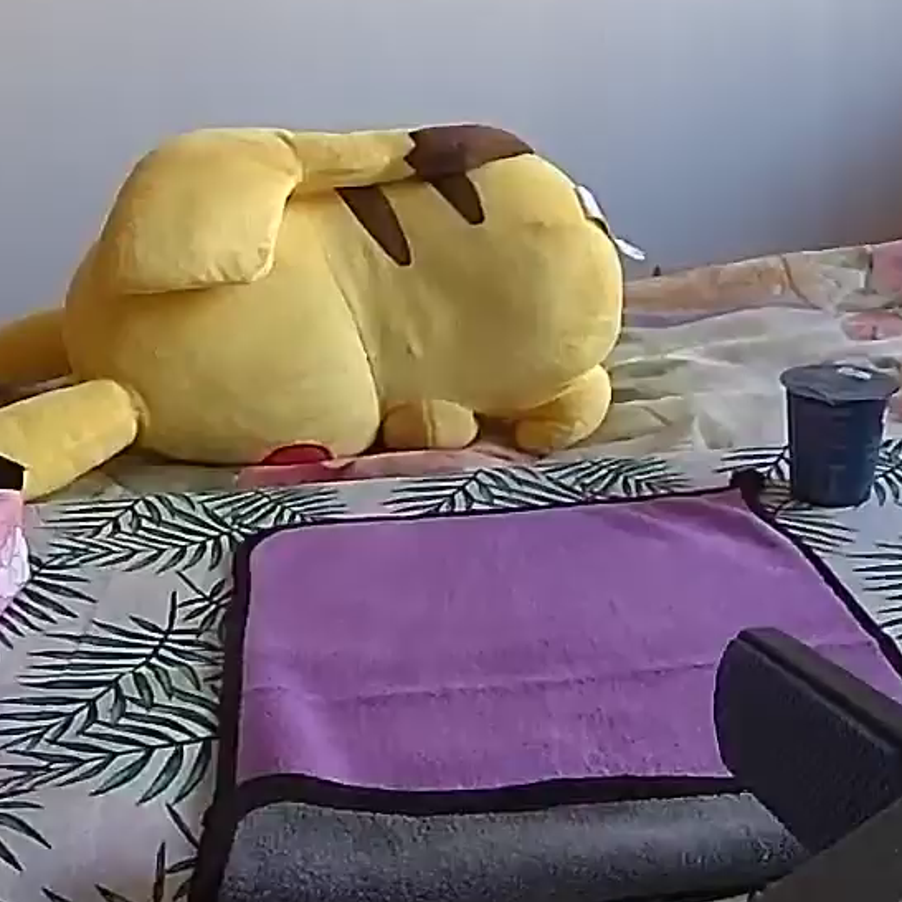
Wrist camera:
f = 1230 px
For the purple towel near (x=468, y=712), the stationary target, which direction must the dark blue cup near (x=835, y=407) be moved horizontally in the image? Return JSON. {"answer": "left"}
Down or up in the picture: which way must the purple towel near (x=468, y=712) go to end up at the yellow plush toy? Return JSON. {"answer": "up"}
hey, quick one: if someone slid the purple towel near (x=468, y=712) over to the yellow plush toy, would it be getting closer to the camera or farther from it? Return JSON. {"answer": "farther"}
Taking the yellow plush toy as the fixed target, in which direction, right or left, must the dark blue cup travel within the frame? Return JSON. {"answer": "left"}
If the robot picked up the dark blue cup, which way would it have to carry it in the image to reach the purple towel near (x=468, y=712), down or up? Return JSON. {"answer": "down"}
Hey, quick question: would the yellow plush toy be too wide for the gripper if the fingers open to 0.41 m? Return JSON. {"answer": false}
